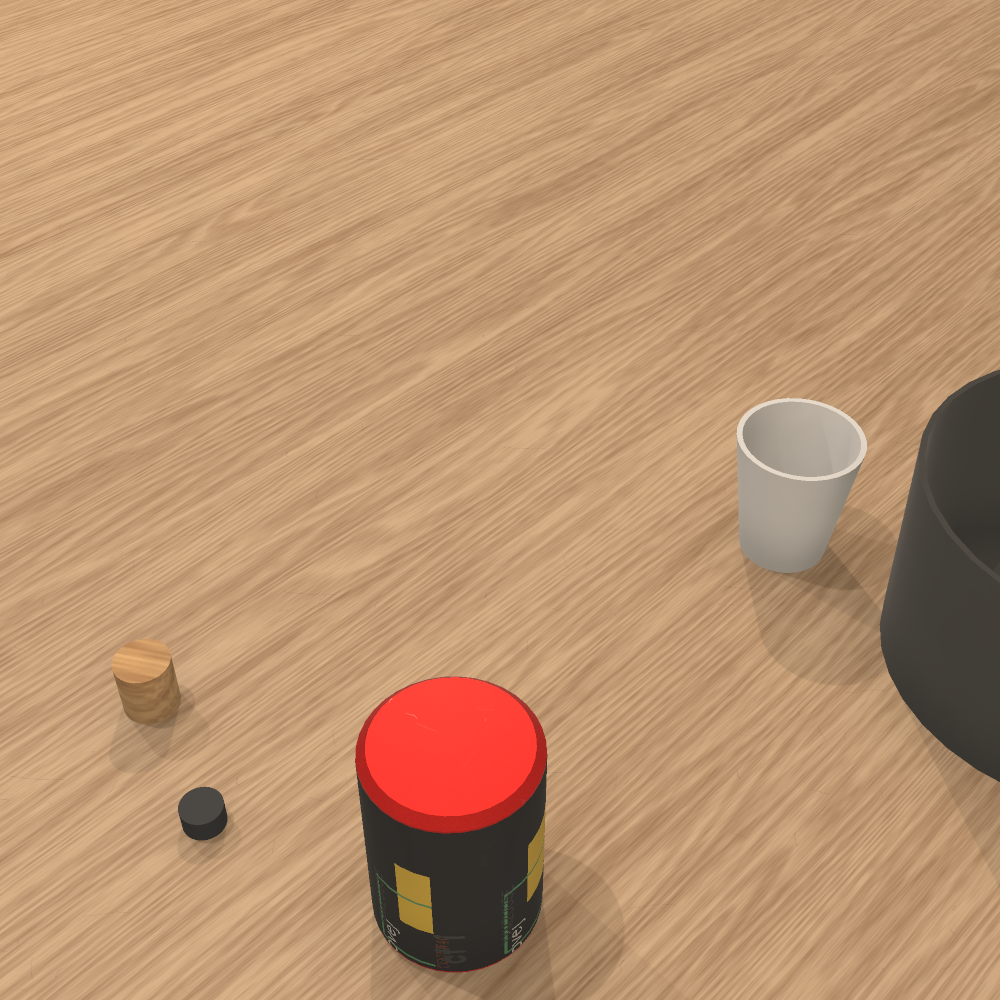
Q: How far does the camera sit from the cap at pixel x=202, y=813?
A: Its depth is about 62.1 centimeters.
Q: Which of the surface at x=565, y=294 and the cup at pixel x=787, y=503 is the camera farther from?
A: The surface at x=565, y=294.
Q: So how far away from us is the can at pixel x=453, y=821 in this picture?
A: That's 50.4 centimeters.
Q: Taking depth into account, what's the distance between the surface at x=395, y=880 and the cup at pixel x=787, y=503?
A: My estimate is 29.2 centimeters.
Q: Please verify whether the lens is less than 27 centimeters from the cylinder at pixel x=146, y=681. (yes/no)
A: No.
